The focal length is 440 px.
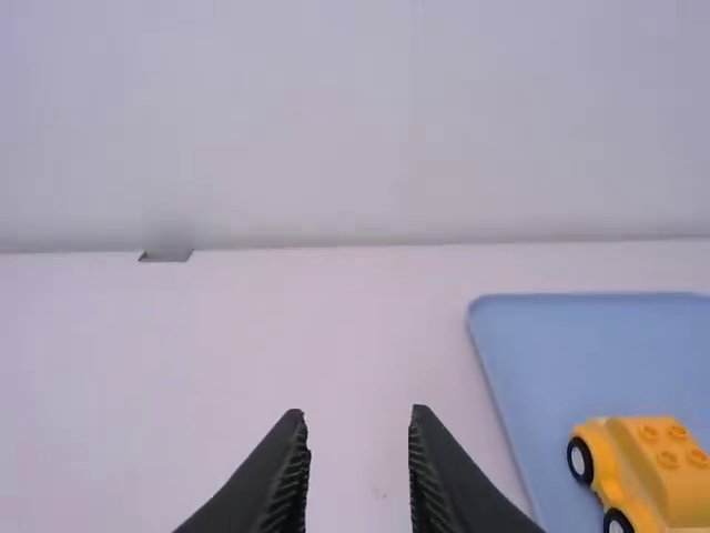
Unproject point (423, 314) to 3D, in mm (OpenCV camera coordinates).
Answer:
(69, 45, 450)

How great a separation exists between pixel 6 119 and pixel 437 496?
654 mm

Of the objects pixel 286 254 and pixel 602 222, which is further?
pixel 602 222

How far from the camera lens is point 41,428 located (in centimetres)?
33.1

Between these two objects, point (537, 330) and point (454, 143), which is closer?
point (537, 330)

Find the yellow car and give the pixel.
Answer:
[666, 458]

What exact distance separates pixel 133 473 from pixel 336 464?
0.140 m

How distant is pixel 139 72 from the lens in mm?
489

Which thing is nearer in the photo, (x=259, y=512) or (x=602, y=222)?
(x=259, y=512)

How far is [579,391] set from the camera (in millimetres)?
356

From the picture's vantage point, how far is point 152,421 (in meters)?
0.336

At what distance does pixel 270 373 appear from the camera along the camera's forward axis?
379 millimetres

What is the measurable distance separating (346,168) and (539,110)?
0.244 metres

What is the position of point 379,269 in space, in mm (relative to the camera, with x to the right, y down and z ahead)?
(28, -3, 529)

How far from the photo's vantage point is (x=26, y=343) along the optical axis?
16.40 inches

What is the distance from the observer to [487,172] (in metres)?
0.559

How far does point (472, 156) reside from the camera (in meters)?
0.547

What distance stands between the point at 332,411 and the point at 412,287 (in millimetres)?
197
